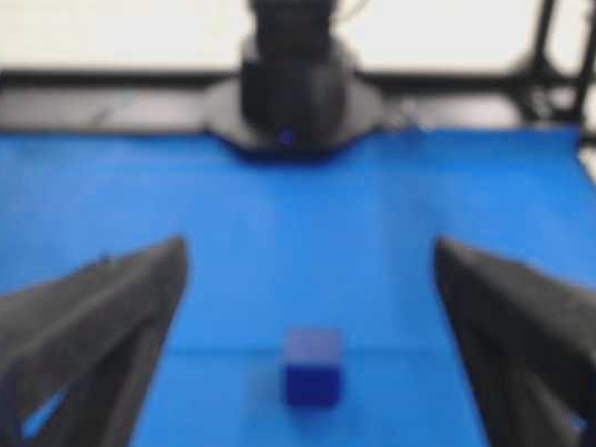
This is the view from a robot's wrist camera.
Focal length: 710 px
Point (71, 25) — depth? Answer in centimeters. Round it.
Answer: 183 centimeters
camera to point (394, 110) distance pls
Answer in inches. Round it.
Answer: 34 inches
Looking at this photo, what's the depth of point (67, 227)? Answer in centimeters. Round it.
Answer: 66 centimeters
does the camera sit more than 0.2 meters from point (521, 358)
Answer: no
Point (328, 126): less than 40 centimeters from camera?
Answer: no
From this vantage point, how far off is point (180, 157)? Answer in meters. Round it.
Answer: 0.77 meters
